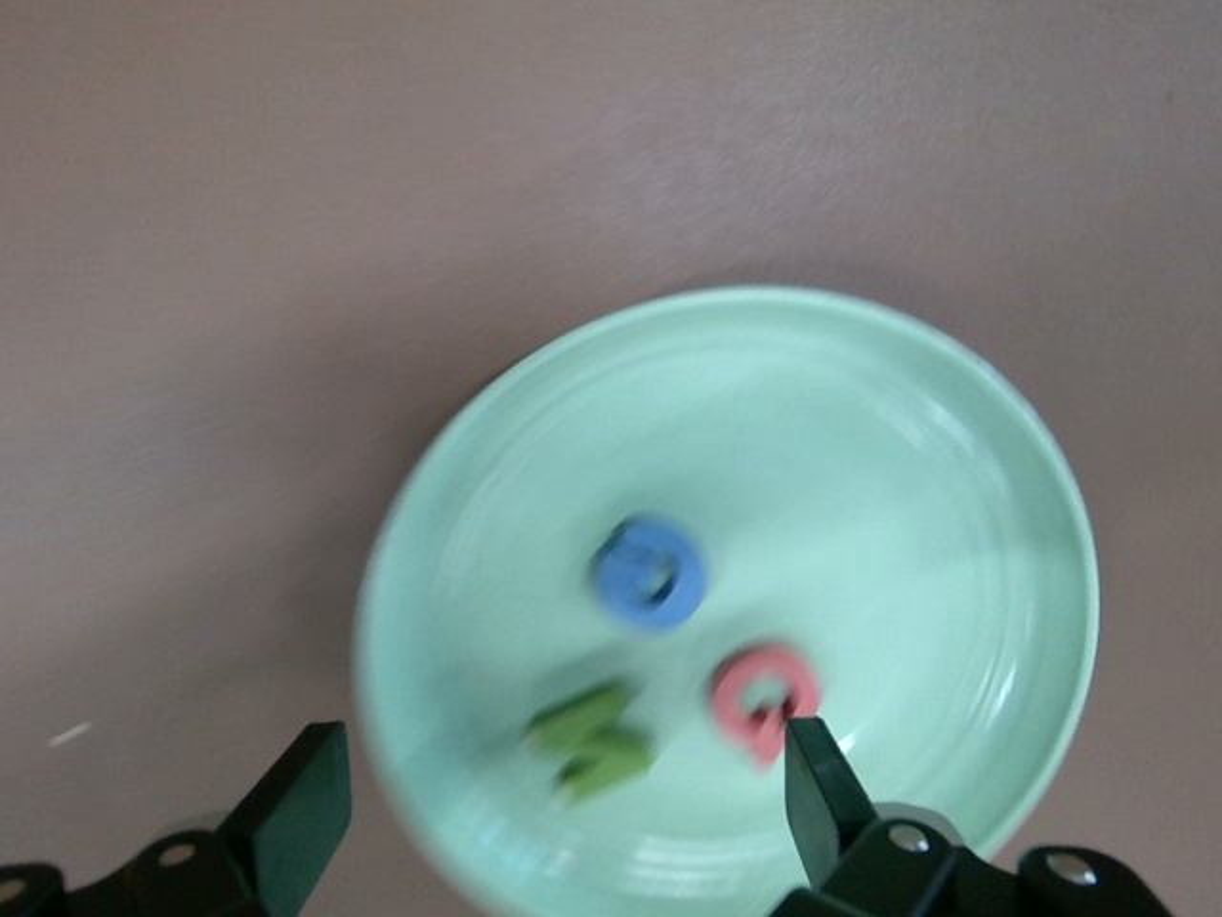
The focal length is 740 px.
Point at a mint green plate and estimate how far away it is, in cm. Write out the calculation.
Location: (875, 497)
Opposite edges: (363, 602), (1096, 602)
Size in the image = 1096 - 363 = 733 px
True size ≈ 19.3 cm
Depth = focal length · true size / size in the image = 740 · 19.3 / 733 = 19.5 cm
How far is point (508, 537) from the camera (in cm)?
20.9
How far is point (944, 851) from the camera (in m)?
0.100
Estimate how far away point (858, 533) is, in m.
0.214
